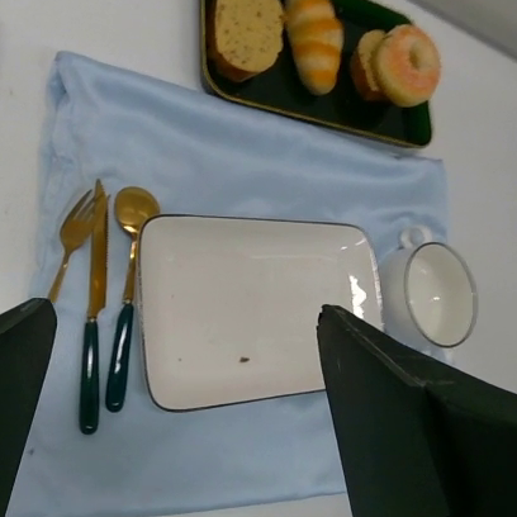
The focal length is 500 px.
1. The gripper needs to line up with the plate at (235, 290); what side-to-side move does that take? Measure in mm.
Best guess: 32mm to the right.
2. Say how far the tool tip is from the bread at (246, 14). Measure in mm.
The gap is 423mm.
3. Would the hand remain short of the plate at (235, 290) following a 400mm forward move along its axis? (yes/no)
no
